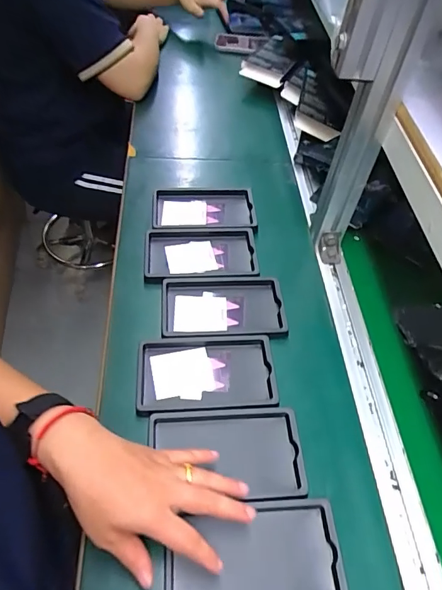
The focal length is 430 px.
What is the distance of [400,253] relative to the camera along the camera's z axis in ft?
2.098

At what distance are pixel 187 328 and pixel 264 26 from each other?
83.6cm

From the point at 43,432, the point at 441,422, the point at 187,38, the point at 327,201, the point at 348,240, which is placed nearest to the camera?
the point at 43,432

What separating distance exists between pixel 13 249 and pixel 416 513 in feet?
4.641

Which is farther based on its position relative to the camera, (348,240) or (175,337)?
(348,240)

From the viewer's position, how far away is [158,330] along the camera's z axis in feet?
1.752

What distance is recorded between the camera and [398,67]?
1.474 feet

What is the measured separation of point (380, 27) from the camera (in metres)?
0.414

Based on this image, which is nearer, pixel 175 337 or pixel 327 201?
pixel 175 337

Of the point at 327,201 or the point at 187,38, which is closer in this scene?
the point at 327,201

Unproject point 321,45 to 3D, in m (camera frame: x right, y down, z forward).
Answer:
(0.204, -0.506, 0.869)

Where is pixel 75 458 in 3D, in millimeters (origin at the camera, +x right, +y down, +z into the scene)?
(-116, 131, 343)

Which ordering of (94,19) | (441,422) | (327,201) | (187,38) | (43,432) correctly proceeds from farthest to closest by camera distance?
(187,38) > (94,19) > (327,201) > (441,422) > (43,432)

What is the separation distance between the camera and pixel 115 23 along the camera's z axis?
0.769m

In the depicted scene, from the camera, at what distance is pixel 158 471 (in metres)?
0.363

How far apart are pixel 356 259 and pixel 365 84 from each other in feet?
0.958

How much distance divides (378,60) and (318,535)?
1.566 feet

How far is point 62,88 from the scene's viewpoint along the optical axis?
86.9 cm

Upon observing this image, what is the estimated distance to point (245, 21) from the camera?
3.447 ft

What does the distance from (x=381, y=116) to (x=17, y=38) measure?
74.3 centimetres

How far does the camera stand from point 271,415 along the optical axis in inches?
18.69

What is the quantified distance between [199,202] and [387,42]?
0.353 metres

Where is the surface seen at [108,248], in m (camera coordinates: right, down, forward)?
(-0.383, -0.160, 1.460)
